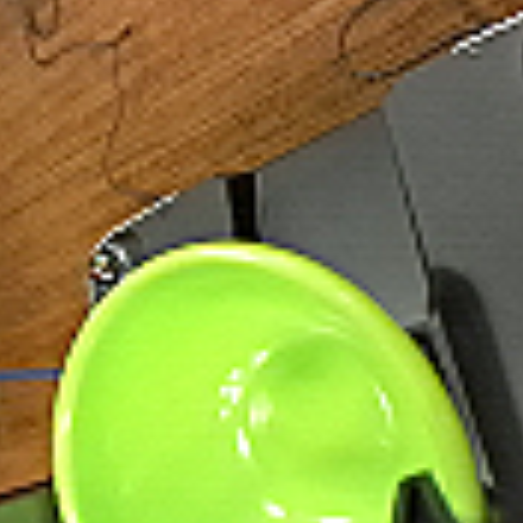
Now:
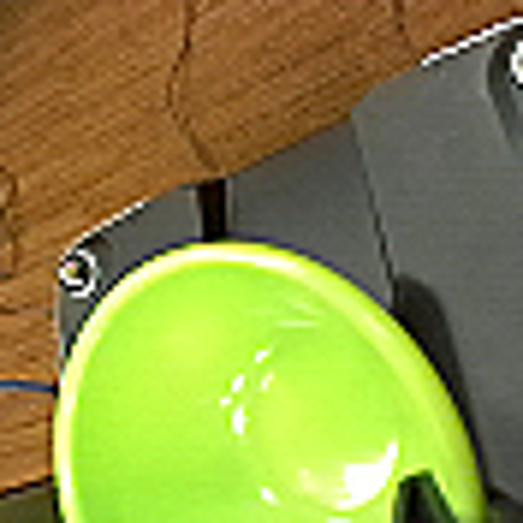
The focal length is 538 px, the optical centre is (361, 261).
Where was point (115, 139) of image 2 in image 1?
[145, 137]
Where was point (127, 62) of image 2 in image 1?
[156, 60]
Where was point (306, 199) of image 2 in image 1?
[336, 190]
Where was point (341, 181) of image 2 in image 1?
[372, 171]
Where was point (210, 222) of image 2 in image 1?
[241, 216]
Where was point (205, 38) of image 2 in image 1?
[232, 34]
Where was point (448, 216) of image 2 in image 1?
[484, 204]
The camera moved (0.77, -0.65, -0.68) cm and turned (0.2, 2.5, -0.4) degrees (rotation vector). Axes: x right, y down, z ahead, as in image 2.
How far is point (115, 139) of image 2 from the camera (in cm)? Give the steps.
Same point in image 1: (145, 137)
Lens distortion: small
Corrected for the turn = (145, 137) rotated by (-0.2, -2.5, 0.4) degrees = (118, 135)
Parallax in y = 135 - 139 = -4 px, too small to triangulate
Estimated depth: about 95.7 cm
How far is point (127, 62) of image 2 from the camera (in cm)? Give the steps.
Same point in image 1: (156, 60)
Lens distortion: small
Corrected for the turn = (156, 60) rotated by (-0.2, -2.5, 0.4) degrees = (130, 57)
Parallax in y = 57 - 62 = -5 px, too small to triangulate
Estimated depth: about 94.8 cm
